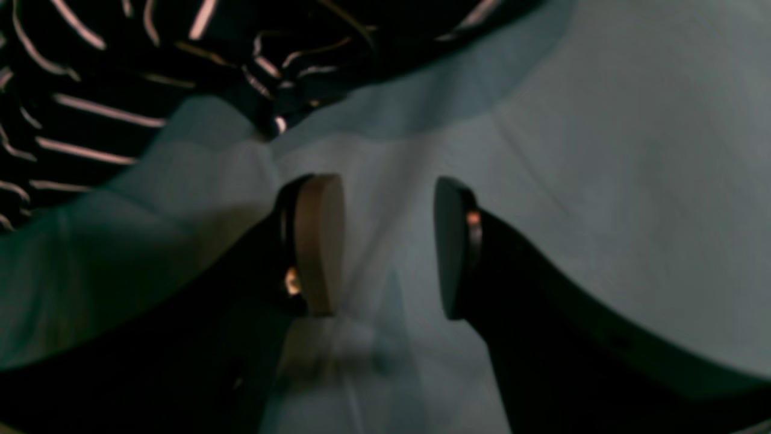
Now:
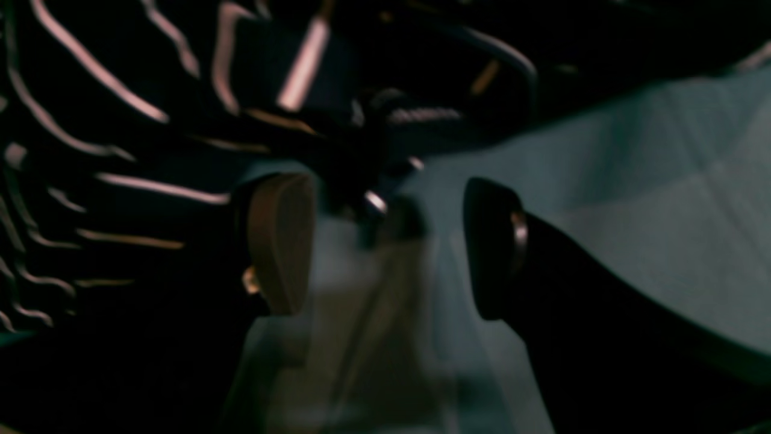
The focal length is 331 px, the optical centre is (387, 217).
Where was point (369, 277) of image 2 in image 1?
[271, 182]
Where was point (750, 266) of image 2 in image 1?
[516, 173]
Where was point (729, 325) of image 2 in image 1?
[500, 210]
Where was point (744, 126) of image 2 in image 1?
[524, 81]
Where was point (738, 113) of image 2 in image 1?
[521, 72]
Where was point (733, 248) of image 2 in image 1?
[508, 161]
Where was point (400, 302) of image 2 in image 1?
hidden
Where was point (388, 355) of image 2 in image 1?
hidden
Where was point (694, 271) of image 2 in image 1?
[483, 176]
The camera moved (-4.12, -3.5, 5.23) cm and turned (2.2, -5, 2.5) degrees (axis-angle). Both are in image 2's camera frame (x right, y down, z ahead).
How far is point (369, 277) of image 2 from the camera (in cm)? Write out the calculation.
Match in image 1: (271, 182)
Lens distortion: small
With the camera's turn undone = (271, 182) rotated by (-2.2, 5, -2.5) degrees = (302, 200)
Shift in y = 200 - 277 = -77 px
Pixels from centre = 200 - 217 = -17 px
Depth = (focal length * move down - pixels from centre * move ahead) / shift = (331 * (-3.5) - (-17) * 5.23) / (-77) = (-1158.5 - (-88.91)) / (-77) = -1069.59 / (-77) = 13.9 cm
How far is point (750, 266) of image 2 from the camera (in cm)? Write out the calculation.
Match in image 1: (516, 173)
Lens distortion: small
With the camera's turn undone = (516, 173) rotated by (-2.2, 5, -2.5) degrees = (548, 178)
Shift in x = 548 - 750 = -202 px
Pixels from centre = 548 - 387 = 161 px
Depth = (focal length * move right - pixels from centre * move ahead) / shift = (331 * (-4.12) - 161 * 5.23) / (-202) = (-1363.72 - 842.03) / (-202) = -2205.75 / (-202) = 10.9 cm
